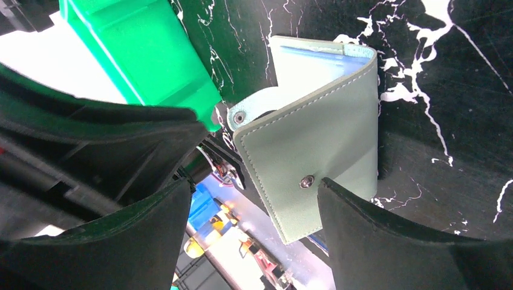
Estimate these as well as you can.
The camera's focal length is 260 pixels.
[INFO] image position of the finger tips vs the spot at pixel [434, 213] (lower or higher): Higher.
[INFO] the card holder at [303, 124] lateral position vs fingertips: 3.0 cm to the right.
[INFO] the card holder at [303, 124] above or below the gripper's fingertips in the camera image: Above.
